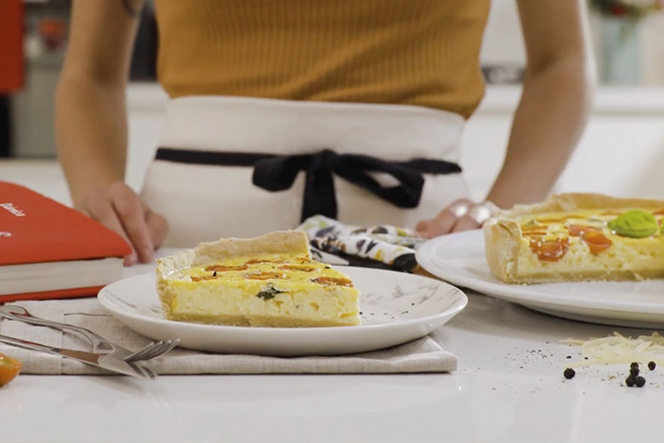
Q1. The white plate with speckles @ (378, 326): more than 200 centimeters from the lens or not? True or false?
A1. False

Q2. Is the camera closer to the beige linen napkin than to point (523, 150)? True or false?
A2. True

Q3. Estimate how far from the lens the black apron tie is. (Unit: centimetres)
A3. The black apron tie sits about 150 centimeters away.

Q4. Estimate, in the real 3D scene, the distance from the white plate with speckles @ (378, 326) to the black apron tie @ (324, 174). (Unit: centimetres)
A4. About 57 centimeters, straight-line.

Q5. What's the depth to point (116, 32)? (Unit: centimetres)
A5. Looks like 176 centimeters.

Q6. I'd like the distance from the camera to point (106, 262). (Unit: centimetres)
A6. Approximately 117 centimeters.

